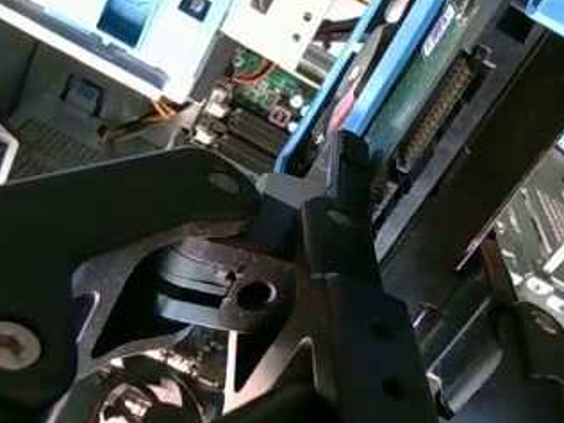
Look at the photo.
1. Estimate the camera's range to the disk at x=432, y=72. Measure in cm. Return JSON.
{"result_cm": 14.4}
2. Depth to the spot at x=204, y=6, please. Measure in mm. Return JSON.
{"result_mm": 280}
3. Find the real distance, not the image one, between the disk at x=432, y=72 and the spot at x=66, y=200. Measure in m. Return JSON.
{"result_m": 0.082}
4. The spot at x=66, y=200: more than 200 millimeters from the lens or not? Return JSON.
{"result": false}
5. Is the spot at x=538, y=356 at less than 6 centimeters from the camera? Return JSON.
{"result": false}
